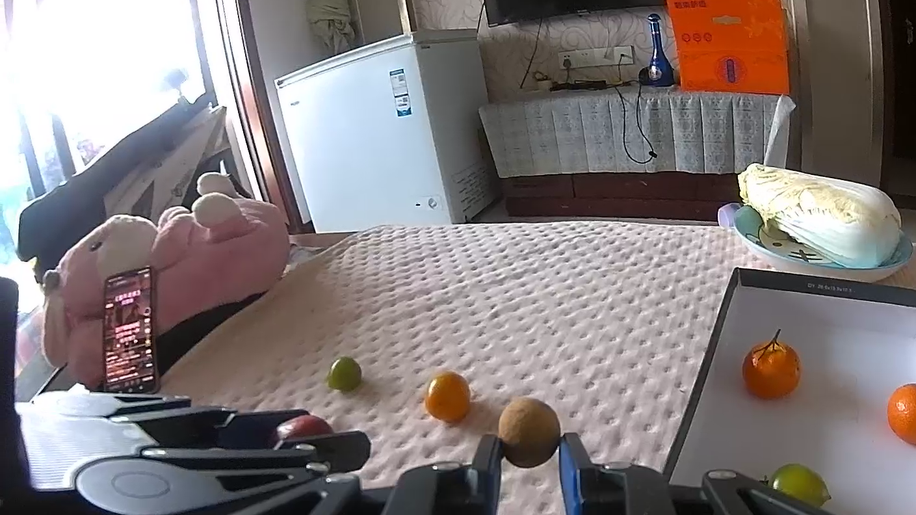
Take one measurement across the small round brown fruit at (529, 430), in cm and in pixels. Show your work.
Physical size: about 2.1 cm
Endpoints: (529, 398), (529, 467)
Size in pixels = 467 - 398 = 69 px
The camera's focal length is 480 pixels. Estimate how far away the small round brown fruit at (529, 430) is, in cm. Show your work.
Distance from the camera = focal length * physical size / size in pixels = 480 * 2.1 / 69 = 14.6 cm
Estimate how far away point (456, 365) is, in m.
0.39
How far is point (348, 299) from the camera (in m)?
0.53
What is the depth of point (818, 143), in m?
1.71
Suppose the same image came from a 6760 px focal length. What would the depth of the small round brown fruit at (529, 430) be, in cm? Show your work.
Distance from the camera = focal length * physical size / size in pixels = 6760 * 2.1 / 69 = 205.7 cm
